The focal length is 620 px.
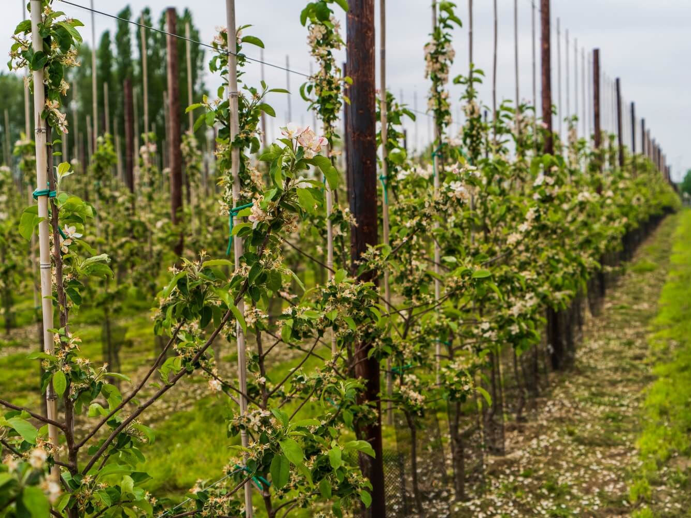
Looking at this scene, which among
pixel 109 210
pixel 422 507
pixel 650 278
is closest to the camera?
pixel 422 507

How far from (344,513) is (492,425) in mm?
2610

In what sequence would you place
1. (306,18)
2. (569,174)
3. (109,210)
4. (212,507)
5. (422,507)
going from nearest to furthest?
(212,507)
(306,18)
(422,507)
(569,174)
(109,210)

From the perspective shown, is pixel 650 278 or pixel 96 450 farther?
pixel 650 278

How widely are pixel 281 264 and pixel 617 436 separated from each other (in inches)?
191

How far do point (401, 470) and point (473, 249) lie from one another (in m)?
1.91

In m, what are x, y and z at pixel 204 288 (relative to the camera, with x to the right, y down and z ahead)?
(-0.44, 0.09, 1.91)

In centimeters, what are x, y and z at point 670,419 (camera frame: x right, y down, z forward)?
(319, 158, 600)

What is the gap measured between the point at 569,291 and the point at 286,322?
4.28 meters

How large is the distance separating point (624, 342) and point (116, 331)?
7.25m

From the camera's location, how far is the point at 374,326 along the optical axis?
10.5ft

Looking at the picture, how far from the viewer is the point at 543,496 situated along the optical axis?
4595mm

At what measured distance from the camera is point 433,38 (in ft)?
14.5

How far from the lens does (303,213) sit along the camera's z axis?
1953mm

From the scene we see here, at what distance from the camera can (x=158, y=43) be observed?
38248 millimetres

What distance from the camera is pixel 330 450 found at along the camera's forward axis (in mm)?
2224

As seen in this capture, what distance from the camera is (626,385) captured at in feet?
23.7

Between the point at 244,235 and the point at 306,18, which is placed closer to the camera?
the point at 244,235

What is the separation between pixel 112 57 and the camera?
123 ft

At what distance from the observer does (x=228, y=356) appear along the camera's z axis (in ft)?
28.5

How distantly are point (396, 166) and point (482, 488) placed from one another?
100 inches

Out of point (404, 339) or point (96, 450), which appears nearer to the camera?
point (96, 450)

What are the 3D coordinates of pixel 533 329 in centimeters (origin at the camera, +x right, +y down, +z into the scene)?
(142, 53, 462)
